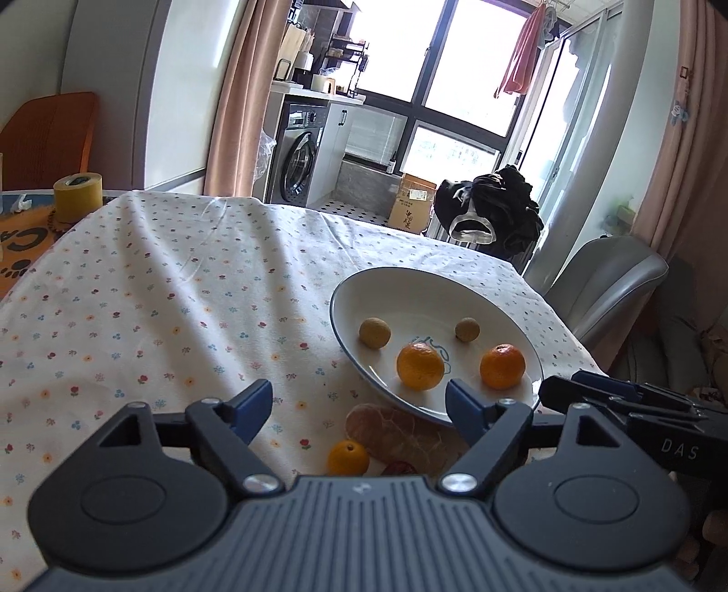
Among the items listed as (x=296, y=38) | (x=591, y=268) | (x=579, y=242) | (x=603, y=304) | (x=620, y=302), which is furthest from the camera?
(x=296, y=38)

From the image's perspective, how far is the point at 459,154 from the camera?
2.62 metres

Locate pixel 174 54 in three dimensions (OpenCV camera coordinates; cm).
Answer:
(-51.8, -69.6, 64.6)

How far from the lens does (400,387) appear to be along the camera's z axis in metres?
0.27

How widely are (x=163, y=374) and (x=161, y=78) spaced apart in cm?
89.4

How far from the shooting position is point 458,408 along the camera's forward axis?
0.419 feet

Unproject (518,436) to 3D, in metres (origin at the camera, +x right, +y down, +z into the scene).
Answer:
(0.042, 0.035, 0.078)

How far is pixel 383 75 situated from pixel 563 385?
3.00 m

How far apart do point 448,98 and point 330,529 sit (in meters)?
2.98

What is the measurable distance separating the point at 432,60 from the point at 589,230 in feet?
6.65

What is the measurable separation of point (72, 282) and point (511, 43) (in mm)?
3044

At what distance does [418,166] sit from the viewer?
9.035 ft

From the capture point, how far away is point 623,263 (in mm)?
931

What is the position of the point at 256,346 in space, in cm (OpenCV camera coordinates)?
(-8.6, 3.6, 27.2)

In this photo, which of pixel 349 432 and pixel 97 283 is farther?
pixel 97 283

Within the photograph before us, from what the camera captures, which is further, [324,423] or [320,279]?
[320,279]

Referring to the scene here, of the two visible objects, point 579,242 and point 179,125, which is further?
point 579,242

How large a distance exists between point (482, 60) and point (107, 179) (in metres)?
2.70

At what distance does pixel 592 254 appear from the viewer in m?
1.08

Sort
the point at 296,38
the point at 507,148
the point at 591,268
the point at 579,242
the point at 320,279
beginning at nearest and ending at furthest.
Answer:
the point at 320,279 < the point at 591,268 < the point at 579,242 < the point at 296,38 < the point at 507,148

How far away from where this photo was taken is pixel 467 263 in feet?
1.80

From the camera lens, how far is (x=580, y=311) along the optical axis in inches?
41.95

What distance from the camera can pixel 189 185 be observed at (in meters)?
1.02
